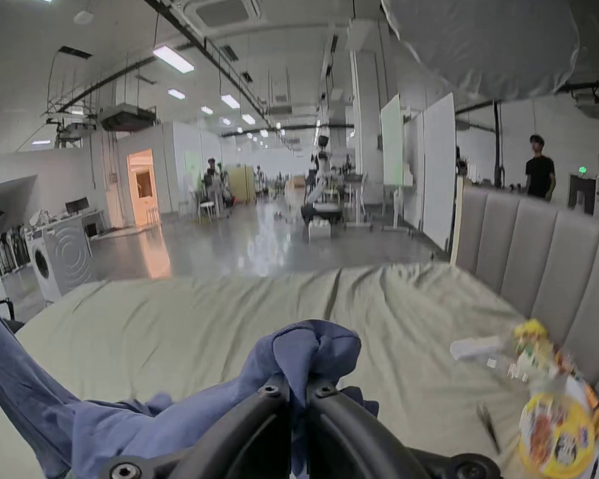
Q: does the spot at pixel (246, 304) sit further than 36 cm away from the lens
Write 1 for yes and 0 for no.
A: 1
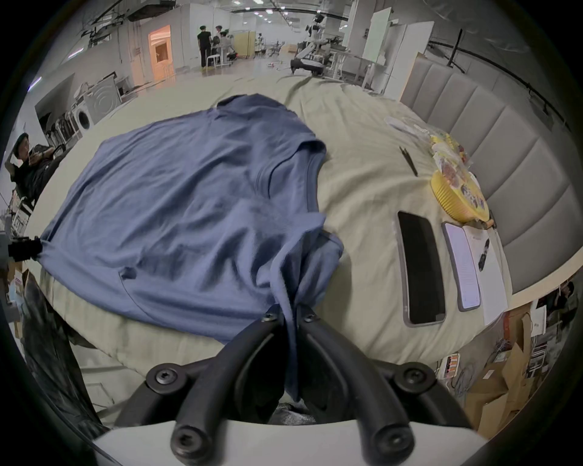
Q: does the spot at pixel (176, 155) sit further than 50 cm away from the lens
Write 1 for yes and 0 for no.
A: 0
